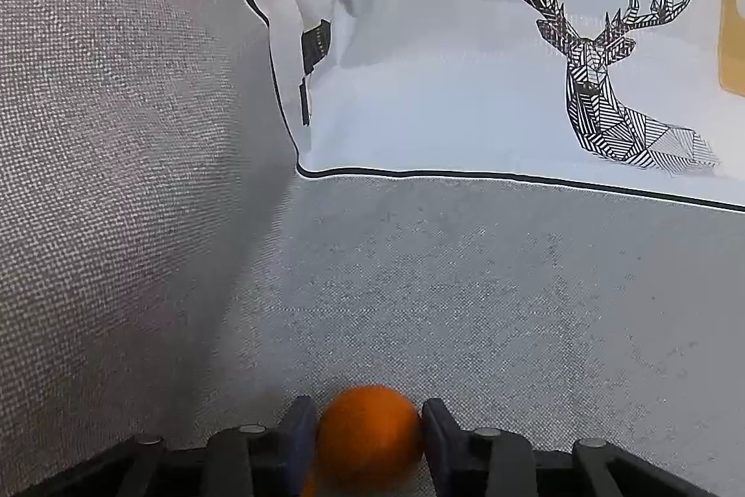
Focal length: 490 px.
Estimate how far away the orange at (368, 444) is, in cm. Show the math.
Physical size ≈ 3.3 cm
Edges: (365, 385), (372, 491)
Size in the image = √((372 - 365)² + (491 - 385)²) = 106 px
Depth = focal length · physical size / size in the image = 490 · 3.3 / 106 = 15.3 cm
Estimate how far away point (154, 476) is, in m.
0.078
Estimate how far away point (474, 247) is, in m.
0.233
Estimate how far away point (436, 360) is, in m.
0.199
